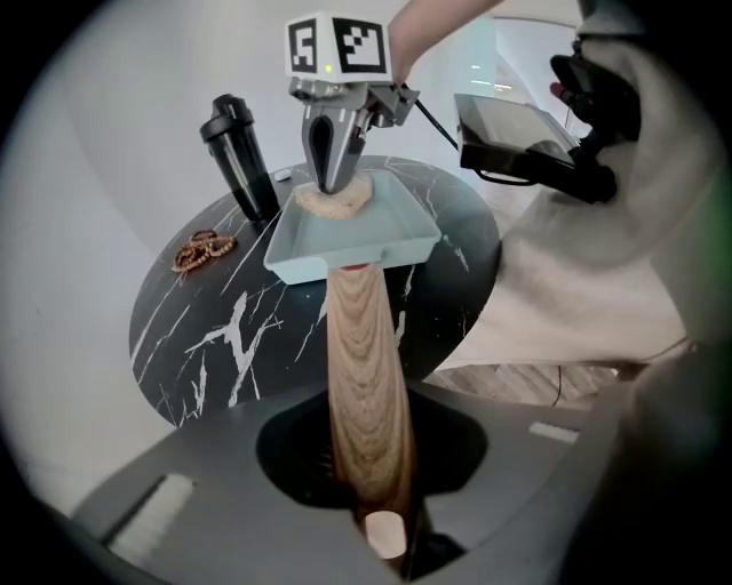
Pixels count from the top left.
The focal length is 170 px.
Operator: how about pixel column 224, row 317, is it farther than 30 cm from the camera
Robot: No
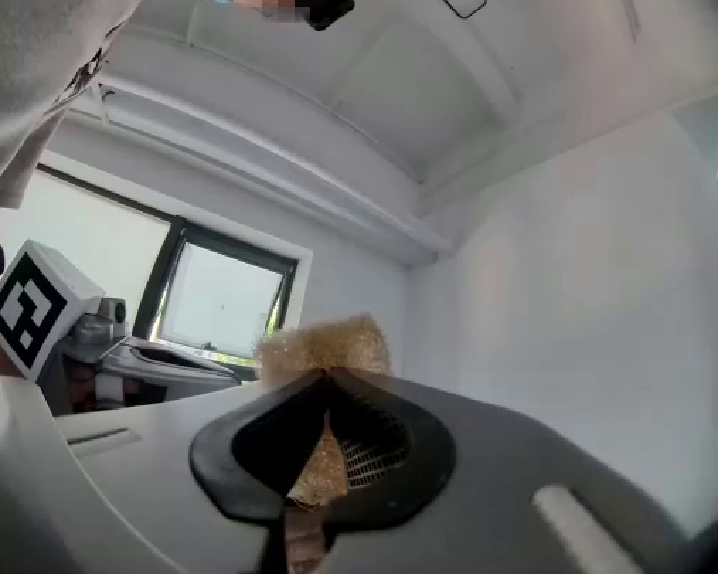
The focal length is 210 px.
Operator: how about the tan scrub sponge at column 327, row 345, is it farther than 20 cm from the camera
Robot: No
